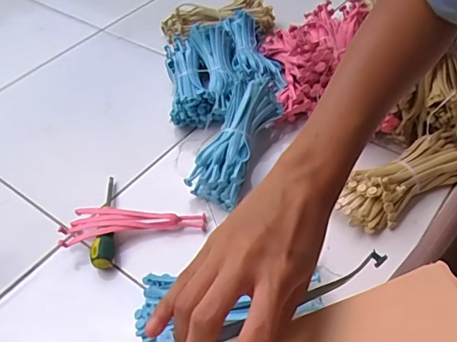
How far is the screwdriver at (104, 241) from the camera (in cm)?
63.9
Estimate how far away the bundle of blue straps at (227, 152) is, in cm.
68.8
